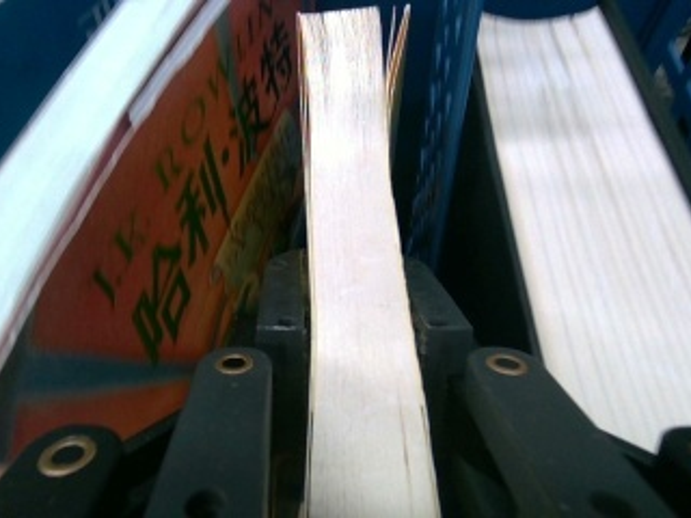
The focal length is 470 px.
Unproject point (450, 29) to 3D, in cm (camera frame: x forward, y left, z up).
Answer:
(14.8, -3.2, 7.1)

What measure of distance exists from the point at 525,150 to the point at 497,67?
34mm

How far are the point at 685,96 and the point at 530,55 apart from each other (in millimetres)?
65

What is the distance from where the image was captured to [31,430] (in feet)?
0.19

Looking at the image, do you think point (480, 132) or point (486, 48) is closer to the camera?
point (480, 132)

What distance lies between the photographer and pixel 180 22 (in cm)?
10.0

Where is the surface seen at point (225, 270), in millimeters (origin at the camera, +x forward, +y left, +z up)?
(131, 34, -3)

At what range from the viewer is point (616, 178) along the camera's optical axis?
4.56 inches

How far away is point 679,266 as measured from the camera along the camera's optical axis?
10.1 centimetres

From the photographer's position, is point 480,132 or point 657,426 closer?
point 657,426

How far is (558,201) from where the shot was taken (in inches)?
4.41

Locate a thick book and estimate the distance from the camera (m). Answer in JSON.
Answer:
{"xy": [590, 216], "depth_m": 0.109}

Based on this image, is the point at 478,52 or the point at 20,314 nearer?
the point at 20,314

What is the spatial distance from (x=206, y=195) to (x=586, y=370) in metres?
0.09

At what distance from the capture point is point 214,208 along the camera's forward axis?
11.9cm

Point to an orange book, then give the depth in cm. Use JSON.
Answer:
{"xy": [180, 216], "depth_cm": 10.2}

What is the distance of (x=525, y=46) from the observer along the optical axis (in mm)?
147

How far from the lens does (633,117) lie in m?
0.13

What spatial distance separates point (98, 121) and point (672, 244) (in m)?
0.12
